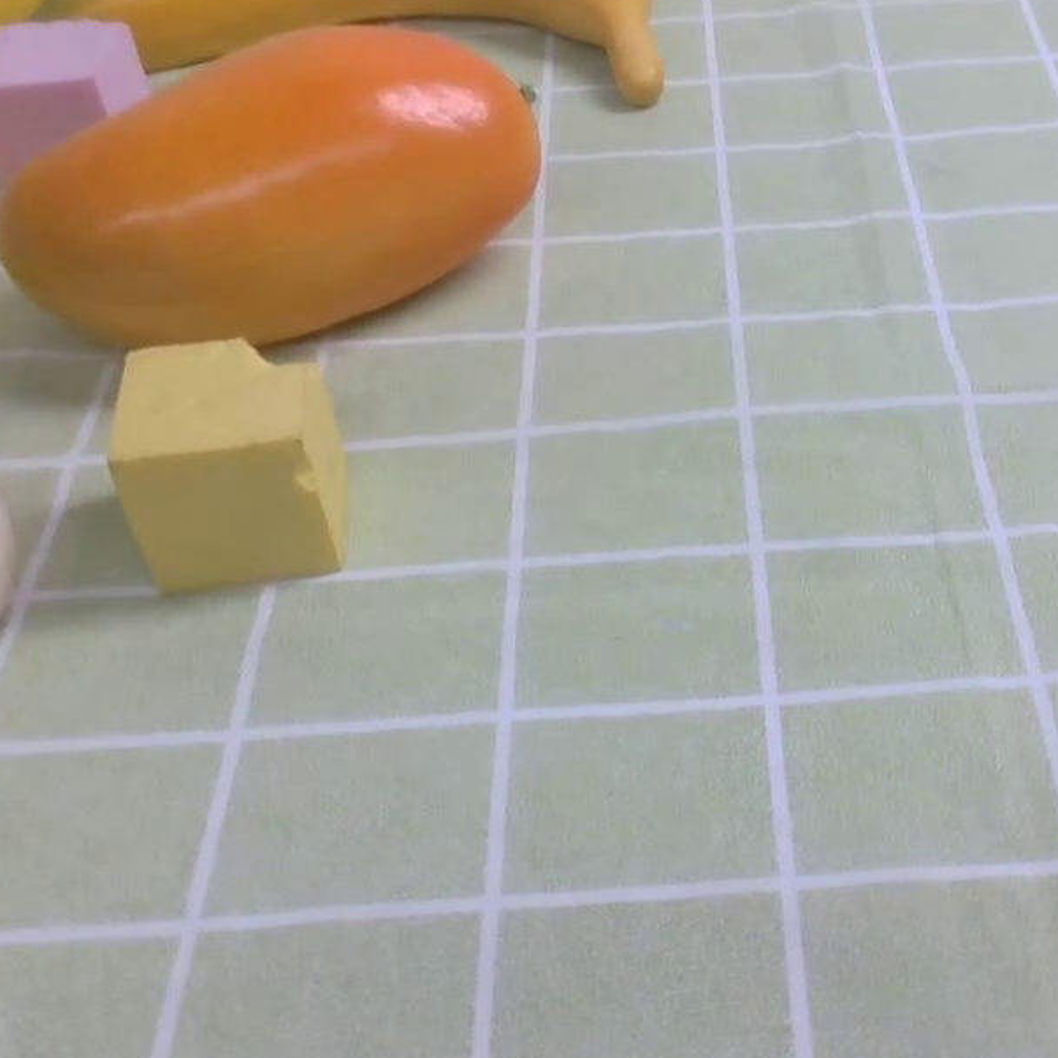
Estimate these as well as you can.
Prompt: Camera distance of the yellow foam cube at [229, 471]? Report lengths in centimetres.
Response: ~29.7 cm

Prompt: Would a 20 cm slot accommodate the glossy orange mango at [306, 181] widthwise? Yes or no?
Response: Yes

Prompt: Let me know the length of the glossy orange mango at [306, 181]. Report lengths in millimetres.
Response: ~120 mm

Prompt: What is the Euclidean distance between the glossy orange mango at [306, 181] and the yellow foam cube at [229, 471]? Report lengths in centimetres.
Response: ~8.5 cm

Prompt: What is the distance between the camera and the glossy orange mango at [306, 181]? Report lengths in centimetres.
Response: ~35.0 cm

